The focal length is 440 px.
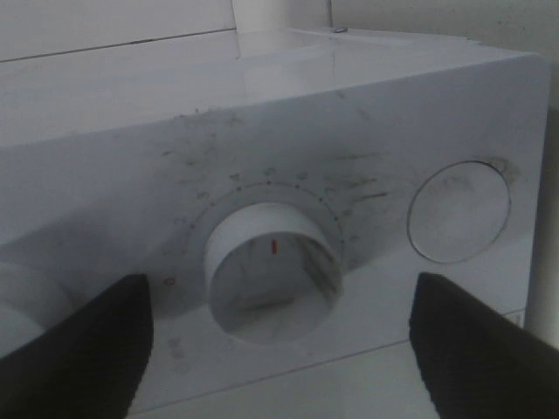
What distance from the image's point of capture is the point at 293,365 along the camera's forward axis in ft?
0.489

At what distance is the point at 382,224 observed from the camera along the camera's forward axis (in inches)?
5.31

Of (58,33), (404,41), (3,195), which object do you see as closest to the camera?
(3,195)

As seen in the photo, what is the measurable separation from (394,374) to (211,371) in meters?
0.067

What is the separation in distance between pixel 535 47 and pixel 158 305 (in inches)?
6.04

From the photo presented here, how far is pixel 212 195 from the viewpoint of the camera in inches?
4.71

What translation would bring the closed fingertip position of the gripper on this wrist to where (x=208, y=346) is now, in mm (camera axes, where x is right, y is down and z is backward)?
(-23, 17, -18)

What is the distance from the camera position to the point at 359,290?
0.143m

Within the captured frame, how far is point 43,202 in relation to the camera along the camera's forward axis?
11.1cm

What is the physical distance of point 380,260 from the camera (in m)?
0.140

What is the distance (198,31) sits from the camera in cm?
83.1

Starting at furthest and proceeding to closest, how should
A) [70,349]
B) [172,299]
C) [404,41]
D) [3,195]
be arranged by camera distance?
[404,41] → [172,299] → [3,195] → [70,349]

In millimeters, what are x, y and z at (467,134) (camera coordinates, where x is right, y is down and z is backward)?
(56, -17, -130)

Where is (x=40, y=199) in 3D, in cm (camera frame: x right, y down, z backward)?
(-6.0, 0.2, -11.1)

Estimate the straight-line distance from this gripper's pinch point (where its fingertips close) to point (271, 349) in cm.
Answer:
3.2

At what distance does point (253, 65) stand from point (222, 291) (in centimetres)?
9.9

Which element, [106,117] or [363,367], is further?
[363,367]

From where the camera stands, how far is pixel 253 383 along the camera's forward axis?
14.9cm

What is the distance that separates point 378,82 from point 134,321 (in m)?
0.088

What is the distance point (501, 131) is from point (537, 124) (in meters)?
0.012

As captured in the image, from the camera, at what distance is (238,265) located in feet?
0.364

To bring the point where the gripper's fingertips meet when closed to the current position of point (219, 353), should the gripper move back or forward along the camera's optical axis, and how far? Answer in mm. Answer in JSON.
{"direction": "forward", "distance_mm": 20}

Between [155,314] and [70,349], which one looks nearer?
[70,349]

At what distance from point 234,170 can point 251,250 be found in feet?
0.075

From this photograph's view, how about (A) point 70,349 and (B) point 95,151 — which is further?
(B) point 95,151

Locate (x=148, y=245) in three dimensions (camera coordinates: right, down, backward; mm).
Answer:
(-36, 15, -121)

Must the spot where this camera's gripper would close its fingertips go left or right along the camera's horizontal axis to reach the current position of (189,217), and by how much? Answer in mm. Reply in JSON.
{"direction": "left", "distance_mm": 25}
